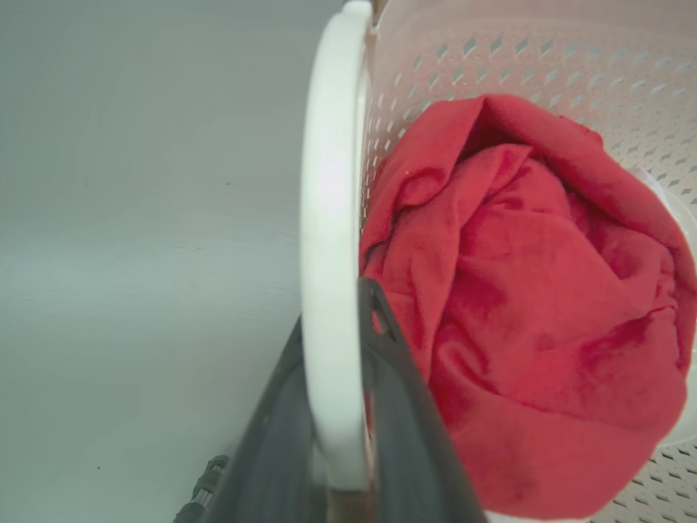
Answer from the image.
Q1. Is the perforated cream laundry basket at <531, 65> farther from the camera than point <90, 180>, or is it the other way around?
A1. Point <90, 180>.

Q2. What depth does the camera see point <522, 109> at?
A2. Around 172 mm.

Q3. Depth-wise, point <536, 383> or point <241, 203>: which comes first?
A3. point <536, 383>

